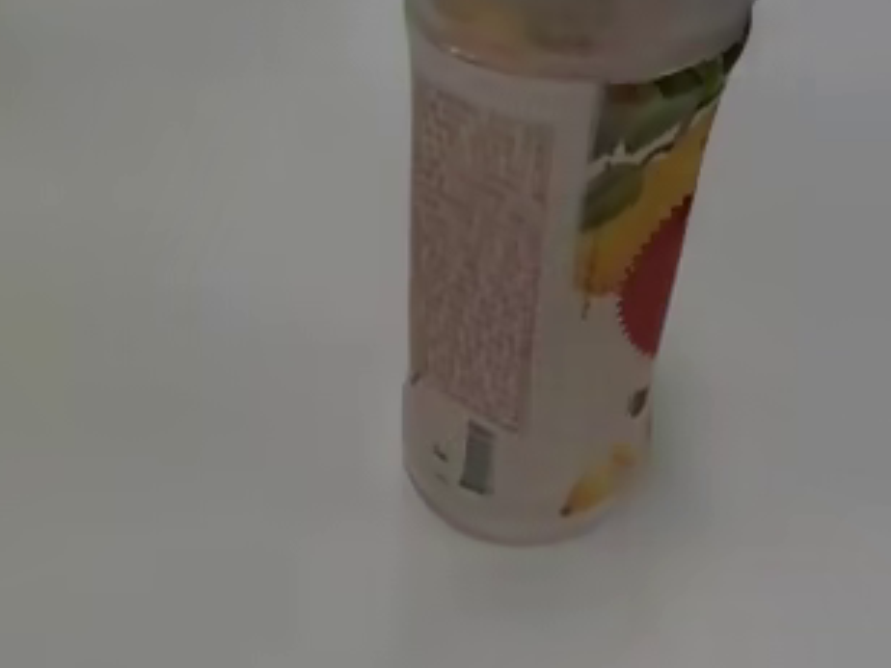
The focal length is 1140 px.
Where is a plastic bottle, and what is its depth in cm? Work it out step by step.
Pixel: (574, 146)
Endpoints: (406, 2), (726, 82)
Apparent span = √((726 − 406)² + (82 − 2)²) = 330 px
Actual span ≈ 6.2 cm
Depth = focal length × actual span ÷ apparent span = 1140 × 6.2 ÷ 330 = 21.4 cm
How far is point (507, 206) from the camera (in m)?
0.23
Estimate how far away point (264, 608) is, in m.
0.30
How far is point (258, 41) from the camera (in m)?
0.47
